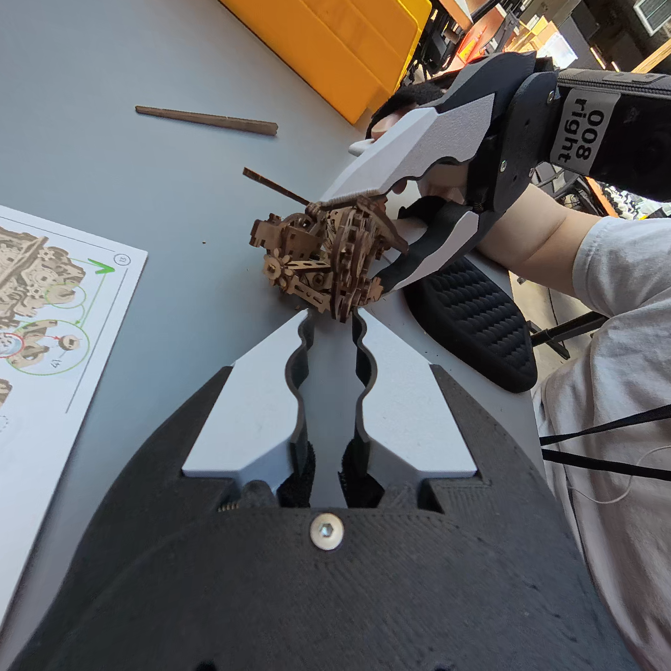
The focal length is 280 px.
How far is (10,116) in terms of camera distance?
0.13 metres

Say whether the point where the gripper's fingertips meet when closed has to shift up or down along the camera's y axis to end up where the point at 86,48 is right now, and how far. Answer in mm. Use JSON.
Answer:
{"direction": "up", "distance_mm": 162}

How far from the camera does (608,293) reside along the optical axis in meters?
0.34

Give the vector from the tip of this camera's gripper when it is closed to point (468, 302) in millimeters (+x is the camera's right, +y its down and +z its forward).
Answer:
(130, -18, 122)

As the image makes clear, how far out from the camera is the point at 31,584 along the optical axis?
0.278 feet

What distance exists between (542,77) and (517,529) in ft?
0.68

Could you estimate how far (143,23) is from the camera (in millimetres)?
210

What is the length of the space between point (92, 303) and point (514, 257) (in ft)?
1.47

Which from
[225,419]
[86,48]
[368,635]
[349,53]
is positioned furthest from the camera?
[349,53]

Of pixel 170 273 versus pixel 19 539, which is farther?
pixel 170 273

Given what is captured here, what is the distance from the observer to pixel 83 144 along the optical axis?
14.8cm

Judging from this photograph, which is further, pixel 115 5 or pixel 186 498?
pixel 115 5

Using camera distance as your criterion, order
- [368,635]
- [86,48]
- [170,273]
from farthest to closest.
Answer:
[86,48] → [170,273] → [368,635]

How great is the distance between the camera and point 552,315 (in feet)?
8.79

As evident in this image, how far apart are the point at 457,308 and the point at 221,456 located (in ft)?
0.78

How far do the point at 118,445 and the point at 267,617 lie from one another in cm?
9.9

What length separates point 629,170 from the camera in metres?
0.15

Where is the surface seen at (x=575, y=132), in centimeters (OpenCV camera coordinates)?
(14.1, -11.8, 16.5)

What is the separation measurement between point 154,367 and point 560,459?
14.11 inches

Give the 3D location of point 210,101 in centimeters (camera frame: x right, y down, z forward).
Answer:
(-9.6, -17.9, 21.6)

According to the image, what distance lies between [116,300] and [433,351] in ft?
0.71

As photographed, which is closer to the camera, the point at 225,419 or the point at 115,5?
the point at 225,419

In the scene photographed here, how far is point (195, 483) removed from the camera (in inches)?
2.44

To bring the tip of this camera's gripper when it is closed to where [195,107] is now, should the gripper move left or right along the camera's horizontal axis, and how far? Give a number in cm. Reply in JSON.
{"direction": "left", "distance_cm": 10.1}

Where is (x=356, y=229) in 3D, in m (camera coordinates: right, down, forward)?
(0.009, -0.045, 0.120)

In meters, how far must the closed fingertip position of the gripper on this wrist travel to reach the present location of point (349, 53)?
0.30

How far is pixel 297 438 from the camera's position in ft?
0.24
